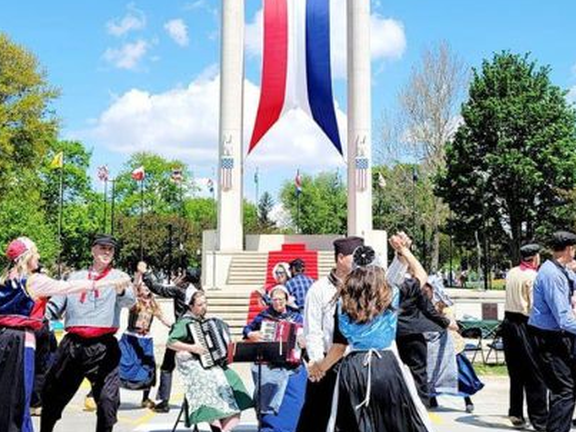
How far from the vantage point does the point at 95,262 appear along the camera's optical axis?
7277 millimetres

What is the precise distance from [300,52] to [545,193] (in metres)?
17.8

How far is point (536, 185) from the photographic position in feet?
148

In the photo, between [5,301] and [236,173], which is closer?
[5,301]

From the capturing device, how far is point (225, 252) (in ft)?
115

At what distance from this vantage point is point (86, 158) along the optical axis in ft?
253

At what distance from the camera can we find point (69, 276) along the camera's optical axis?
7.24 m

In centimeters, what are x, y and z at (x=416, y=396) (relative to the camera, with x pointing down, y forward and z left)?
(125, 573, -89)

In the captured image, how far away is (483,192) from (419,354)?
38008mm

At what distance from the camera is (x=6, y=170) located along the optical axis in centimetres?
4985

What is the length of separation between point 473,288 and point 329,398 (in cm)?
6202

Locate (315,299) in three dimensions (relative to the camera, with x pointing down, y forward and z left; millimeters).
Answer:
(620, 6140, -204)

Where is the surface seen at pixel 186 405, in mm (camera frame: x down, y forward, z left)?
(2107, 9278, 1133)

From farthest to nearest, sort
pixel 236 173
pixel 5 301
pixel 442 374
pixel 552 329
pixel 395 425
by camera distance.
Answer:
pixel 236 173 → pixel 442 374 → pixel 552 329 → pixel 5 301 → pixel 395 425

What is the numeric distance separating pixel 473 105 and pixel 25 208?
2671 cm

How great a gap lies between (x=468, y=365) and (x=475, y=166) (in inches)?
1413

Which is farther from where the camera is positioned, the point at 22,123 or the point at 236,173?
the point at 22,123

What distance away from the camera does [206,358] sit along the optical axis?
9.19 m

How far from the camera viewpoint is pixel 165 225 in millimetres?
79626

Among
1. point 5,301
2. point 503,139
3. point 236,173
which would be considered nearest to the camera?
point 5,301

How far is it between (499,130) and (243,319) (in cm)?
2553

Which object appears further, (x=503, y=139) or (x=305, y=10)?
(x=503, y=139)

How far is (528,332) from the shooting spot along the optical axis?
980 cm
